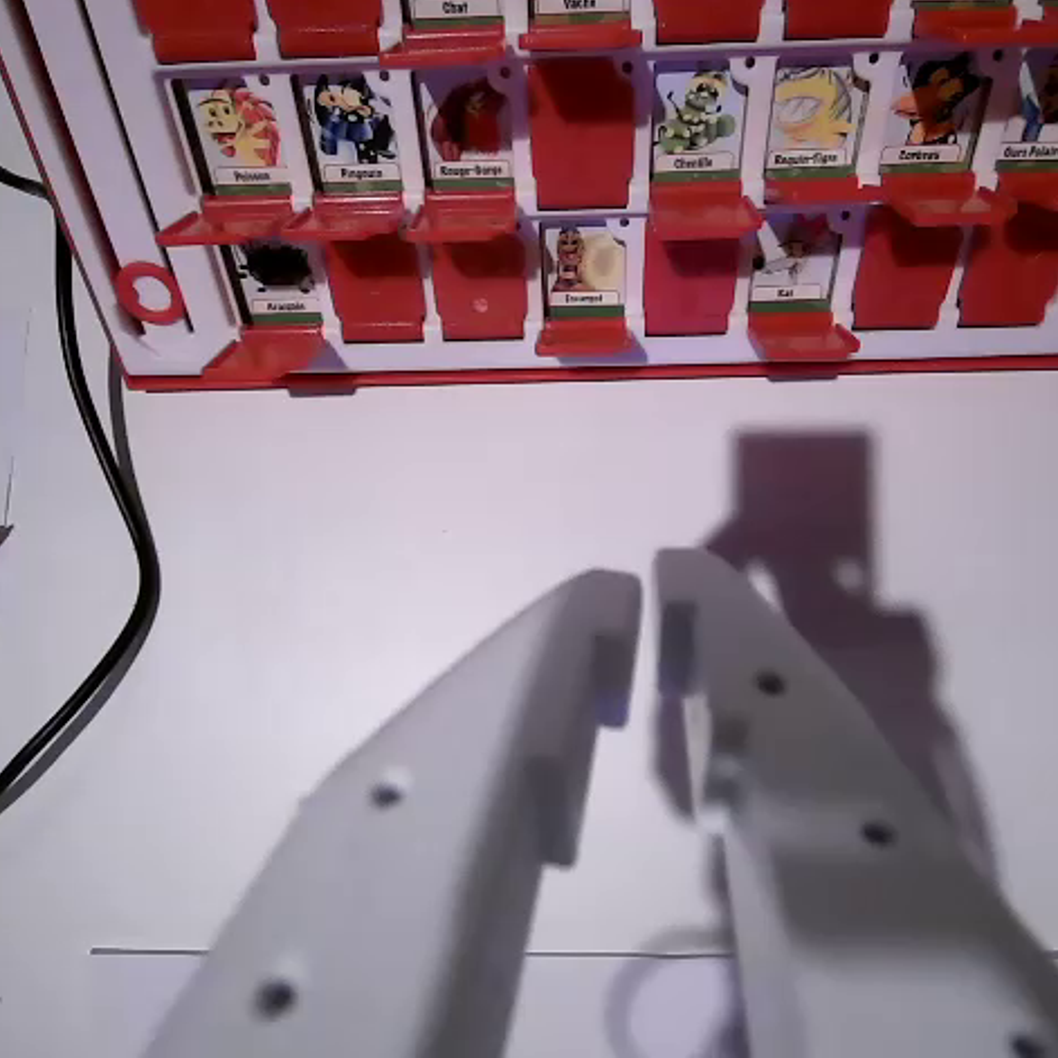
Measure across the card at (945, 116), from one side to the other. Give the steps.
Physical size ≈ 2.4 cm
Opposite edges: (894, 105), (979, 124)
Apparent size = √((979 - 894)² + (124 - 105)²) = 87 px
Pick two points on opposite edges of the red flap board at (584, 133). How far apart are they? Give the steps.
Physical size ≈ 2.8 cm
Opposite edges: (531, 133), (634, 133)
Apparent size = 634 - 531 = 103 px
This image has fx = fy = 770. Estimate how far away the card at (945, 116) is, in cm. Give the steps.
Distance from the camera = focal length × physical size / apparent size = 770 × 2.4 / 87 = 21.2 cm
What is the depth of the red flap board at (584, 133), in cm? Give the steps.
Distance from the camera = focal length × physical size / apparent size = 770 × 2.8 / 103 = 20.9 cm
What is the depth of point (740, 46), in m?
0.197
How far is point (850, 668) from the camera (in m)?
0.232
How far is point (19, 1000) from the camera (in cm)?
21.7
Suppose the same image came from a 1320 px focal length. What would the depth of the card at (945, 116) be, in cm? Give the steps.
Distance from the camera = focal length × physical size / apparent size = 1320 × 2.4 / 87 = 36.4 cm
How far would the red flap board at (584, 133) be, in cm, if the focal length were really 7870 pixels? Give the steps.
Distance from the camera = focal length × physical size / apparent size = 7870 × 2.8 / 103 = 213.9 cm
